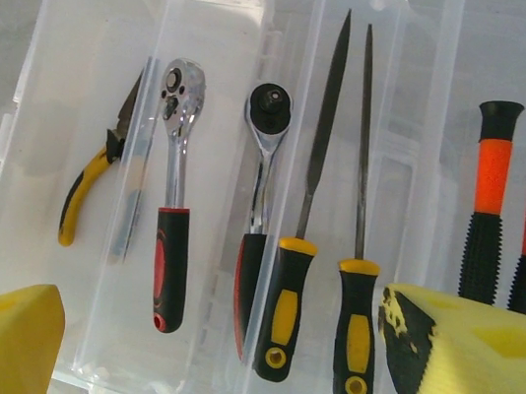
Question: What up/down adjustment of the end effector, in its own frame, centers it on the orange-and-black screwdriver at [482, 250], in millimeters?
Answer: down by 33

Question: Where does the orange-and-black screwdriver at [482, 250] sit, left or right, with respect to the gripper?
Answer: right

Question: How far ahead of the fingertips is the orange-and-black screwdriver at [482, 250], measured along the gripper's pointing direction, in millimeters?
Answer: 60

